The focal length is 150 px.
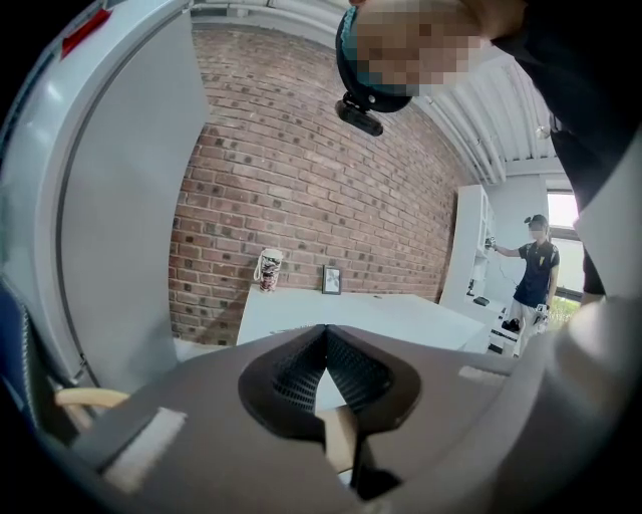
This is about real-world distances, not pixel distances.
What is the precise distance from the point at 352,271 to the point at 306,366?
814 millimetres

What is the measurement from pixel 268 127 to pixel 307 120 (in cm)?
21.0

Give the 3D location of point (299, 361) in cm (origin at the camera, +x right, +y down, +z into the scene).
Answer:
(-1.3, 6.0, 7.3)

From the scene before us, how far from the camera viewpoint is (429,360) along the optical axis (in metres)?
0.053

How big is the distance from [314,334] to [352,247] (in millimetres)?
778

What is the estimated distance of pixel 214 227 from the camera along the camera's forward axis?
0.575 meters

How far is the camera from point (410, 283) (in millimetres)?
1105

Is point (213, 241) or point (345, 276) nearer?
point (213, 241)

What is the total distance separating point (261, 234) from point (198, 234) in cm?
28.5

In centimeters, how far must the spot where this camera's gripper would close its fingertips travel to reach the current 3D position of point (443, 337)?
62.5

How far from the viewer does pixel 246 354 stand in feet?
0.213

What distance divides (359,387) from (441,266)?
168.7 cm

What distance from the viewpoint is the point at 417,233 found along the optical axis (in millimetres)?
1060

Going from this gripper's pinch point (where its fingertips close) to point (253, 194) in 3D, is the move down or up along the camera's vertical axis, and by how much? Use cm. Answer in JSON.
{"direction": "up", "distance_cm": 31.9}

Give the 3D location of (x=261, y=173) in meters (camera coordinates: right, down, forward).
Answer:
(-0.277, -0.365, 0.613)

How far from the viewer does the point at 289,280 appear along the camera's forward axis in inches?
29.04

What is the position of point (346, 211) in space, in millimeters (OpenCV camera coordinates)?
(130, -231, 802)

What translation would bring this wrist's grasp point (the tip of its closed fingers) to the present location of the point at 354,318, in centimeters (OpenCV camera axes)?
(11.3, 19.2, 43.1)

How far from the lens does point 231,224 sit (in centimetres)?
60.1

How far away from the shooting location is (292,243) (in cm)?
71.8

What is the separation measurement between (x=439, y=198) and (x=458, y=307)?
102.2cm

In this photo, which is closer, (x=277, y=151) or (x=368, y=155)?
(x=277, y=151)

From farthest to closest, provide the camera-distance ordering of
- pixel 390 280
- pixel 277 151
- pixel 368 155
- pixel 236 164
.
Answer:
1. pixel 390 280
2. pixel 368 155
3. pixel 277 151
4. pixel 236 164

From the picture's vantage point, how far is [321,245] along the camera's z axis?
30.55 inches

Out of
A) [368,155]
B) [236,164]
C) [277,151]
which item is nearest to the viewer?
[236,164]

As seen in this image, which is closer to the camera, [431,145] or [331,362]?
[331,362]

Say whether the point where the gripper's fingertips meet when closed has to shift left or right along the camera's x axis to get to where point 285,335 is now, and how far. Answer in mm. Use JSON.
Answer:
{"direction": "left", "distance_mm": 33}
